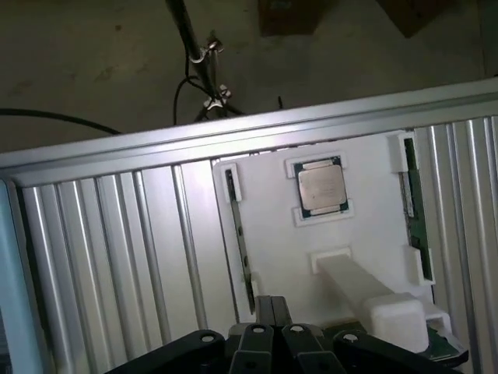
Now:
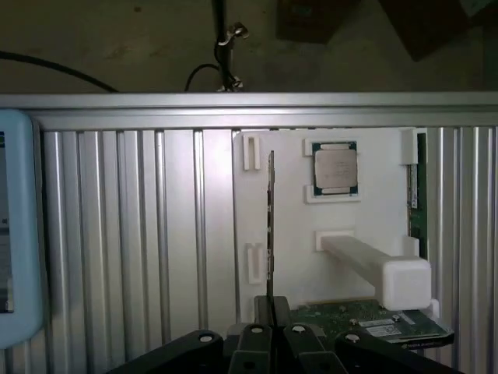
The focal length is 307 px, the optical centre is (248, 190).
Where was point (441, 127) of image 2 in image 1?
[431, 125]
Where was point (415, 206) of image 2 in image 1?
[411, 215]
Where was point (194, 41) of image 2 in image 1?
[178, 51]
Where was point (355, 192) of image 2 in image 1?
[346, 208]
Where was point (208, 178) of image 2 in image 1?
[193, 213]
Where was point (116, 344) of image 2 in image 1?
out of view
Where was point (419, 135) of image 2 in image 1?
[405, 140]
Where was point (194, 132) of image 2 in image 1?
[173, 167]
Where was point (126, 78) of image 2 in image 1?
[116, 98]
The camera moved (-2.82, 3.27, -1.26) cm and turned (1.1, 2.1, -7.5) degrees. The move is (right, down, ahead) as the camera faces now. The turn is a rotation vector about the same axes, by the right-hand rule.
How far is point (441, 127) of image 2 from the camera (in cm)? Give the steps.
Same point in image 1: (431, 125)
Lens distortion: small
Corrected for the turn = (431, 125) rotated by (-1.1, -2.1, 7.5) degrees = (422, 156)
Disparity in y = 156 − 127 = 29 px
Pixels from centre = 156 − 190 = -34 px
Depth = (focal length × move down − pixels from centre × move ahead) ÷ disparity = (307 × 3.27 − (-34) × (-1.26)) ÷ 29 = (1003.89 − 42.84) ÷ 29 = 961.05 ÷ 29 = 33.1 cm
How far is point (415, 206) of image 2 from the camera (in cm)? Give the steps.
Same point in image 1: (411, 215)
Lens distortion: small
Corrected for the turn = (411, 215) rotated by (-1.1, -2.1, 7.5) degrees = (392, 240)
Disparity in y = 240 − 206 = 34 px
Pixels from centre = 240 − 190 = 50 px
Depth = (focal length × move down − pixels from centre × move ahead) ÷ disparity = (307 × 3.27 − 50 × (-1.26)) ÷ 34 = (1003.89 − (-63)) ÷ 34 = 1066.89 ÷ 34 = 31.4 cm
